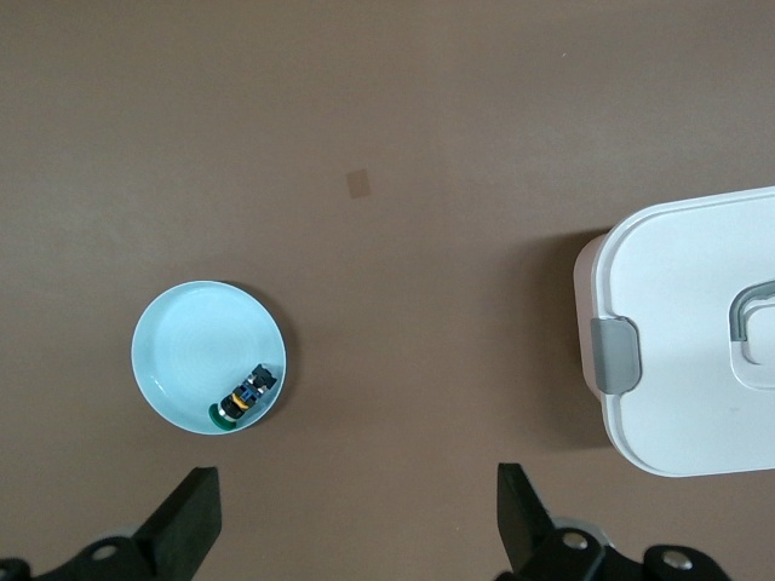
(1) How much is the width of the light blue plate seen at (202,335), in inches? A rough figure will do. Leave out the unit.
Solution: 7
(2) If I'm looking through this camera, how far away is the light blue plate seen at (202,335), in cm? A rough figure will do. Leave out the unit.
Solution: 56
